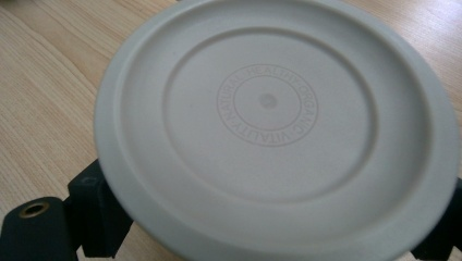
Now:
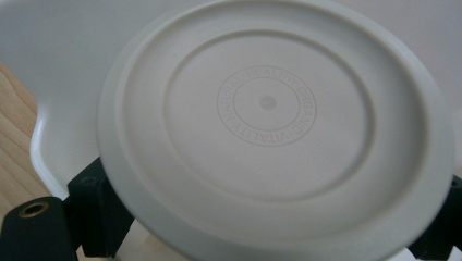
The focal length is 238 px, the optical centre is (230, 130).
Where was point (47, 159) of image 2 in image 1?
out of view
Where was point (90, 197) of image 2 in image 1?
on the gripper
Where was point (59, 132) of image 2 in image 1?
out of view
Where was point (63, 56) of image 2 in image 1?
out of view
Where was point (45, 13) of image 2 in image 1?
out of view
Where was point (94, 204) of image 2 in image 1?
on the gripper
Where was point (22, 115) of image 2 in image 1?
out of view
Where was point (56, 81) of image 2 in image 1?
out of view
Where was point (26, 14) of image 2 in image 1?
out of view
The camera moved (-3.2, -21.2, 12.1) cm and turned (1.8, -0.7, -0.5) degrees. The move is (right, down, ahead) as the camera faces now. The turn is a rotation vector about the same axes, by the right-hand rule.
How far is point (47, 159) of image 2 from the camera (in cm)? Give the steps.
In image 1: out of view, so can't triangulate
Depth by eye ≈ 9.1 cm
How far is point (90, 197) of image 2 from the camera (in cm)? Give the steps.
In image 1: it moves with the camera, so can't triangulate
Depth by eye ≈ 6.8 cm
